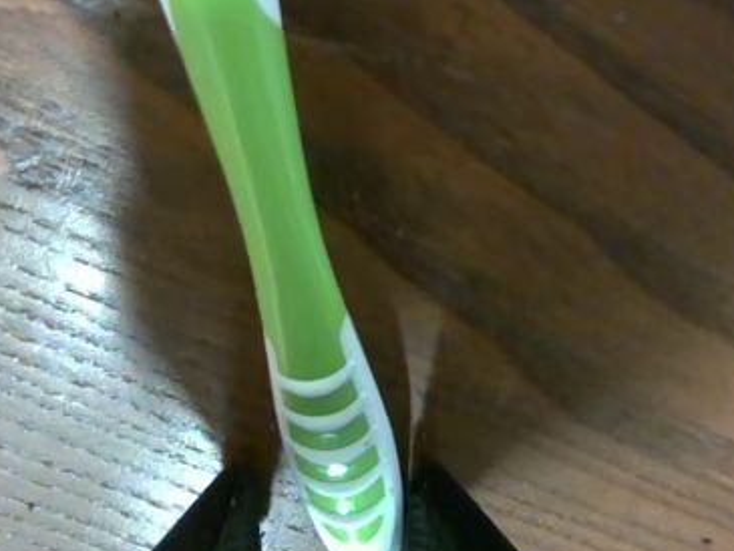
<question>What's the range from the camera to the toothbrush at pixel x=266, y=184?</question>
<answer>7.2 cm</answer>
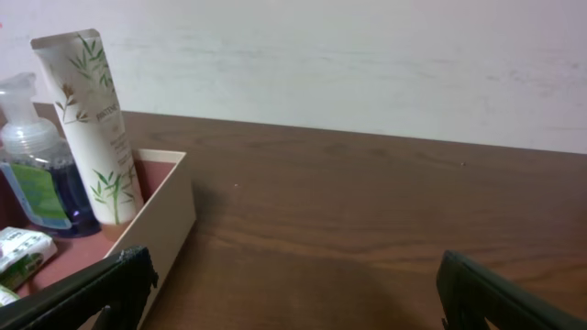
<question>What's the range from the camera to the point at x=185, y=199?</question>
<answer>32.8 cm</answer>
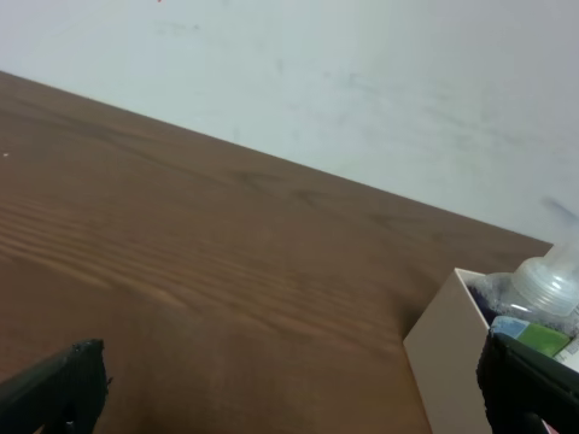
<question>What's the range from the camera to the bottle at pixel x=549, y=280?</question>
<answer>26.4 cm</answer>
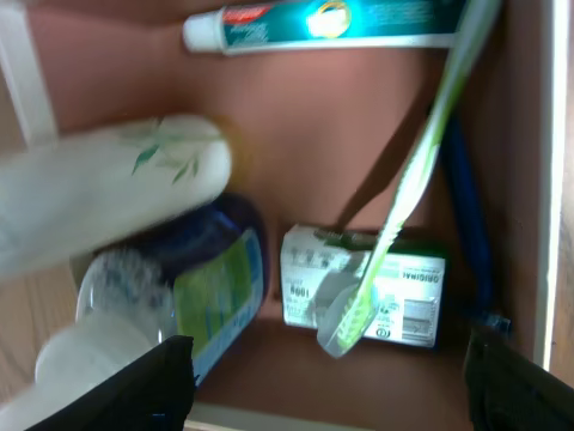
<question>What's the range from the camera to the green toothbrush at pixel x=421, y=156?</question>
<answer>16.9 cm</answer>
